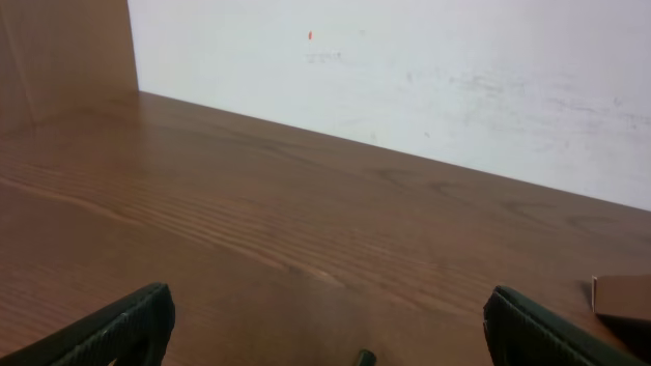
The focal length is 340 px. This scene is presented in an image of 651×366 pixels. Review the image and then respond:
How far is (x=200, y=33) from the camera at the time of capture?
62.5cm

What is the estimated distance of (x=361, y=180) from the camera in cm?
50.8

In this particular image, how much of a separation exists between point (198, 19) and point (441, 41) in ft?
1.409

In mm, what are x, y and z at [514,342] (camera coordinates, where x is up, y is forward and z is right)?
(-40, 83, 47)

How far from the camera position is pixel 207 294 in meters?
0.297

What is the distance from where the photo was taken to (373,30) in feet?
1.767

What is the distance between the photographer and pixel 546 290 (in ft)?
1.173

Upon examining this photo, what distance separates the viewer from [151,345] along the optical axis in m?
0.090

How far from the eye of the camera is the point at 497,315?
0.297 ft

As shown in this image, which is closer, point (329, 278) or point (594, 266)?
point (329, 278)

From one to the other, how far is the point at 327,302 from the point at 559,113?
47.0 centimetres

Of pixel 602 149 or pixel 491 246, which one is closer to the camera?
pixel 491 246

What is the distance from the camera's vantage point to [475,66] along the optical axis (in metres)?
0.520

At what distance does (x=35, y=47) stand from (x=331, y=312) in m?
0.585

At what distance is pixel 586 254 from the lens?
1.386 ft

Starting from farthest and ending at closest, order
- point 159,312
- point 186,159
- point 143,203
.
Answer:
1. point 186,159
2. point 143,203
3. point 159,312

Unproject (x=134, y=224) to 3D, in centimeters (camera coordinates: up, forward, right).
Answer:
(-4.5, 36.2, -20.7)

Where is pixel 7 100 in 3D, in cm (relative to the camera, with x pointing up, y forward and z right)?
(12.1, 48.8, -46.2)

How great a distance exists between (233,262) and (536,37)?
0.511 meters

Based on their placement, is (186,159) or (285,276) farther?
(186,159)

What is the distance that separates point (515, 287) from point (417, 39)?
15.03 inches

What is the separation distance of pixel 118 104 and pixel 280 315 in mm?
568

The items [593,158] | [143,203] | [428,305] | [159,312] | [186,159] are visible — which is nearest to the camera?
[159,312]
